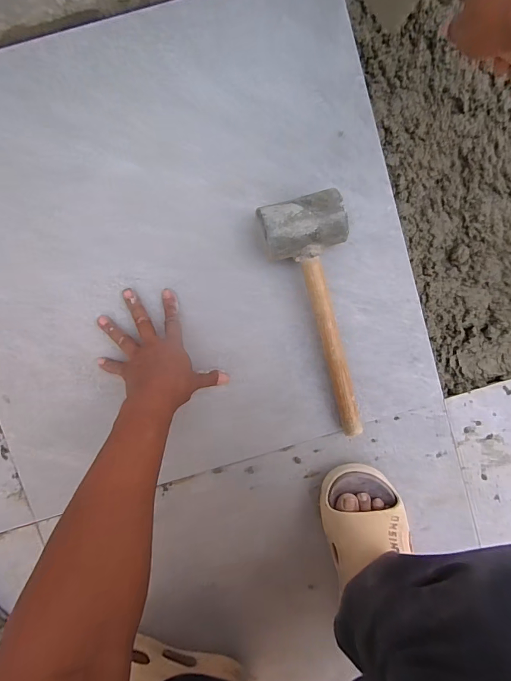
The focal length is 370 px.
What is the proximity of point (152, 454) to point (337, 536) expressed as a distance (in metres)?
0.285

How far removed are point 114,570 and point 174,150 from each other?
47.1cm

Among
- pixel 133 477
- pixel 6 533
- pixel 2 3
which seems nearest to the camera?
pixel 133 477

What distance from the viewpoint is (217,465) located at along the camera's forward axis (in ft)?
1.693

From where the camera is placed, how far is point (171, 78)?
477 millimetres

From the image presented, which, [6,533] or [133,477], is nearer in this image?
[133,477]

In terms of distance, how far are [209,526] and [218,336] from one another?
26.8 cm

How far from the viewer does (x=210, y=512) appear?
0.521 metres

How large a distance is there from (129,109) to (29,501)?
53.9 centimetres

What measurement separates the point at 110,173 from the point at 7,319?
23.6 cm

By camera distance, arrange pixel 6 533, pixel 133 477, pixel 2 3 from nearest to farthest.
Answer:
pixel 133 477 → pixel 2 3 → pixel 6 533

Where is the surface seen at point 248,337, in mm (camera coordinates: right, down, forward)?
(-9, -4, 501)

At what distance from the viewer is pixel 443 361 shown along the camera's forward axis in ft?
1.736

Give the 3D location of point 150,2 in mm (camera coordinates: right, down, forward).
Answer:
(-133, -425, 466)

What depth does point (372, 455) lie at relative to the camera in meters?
0.524

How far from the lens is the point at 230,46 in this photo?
472mm

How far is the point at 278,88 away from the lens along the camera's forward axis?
0.482 m

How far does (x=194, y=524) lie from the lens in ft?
1.701

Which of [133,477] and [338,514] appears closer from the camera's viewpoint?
[133,477]

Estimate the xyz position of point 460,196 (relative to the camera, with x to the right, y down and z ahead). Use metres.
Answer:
(0.280, -0.197, 0.505)

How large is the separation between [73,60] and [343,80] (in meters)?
0.347

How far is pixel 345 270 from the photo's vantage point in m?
0.506
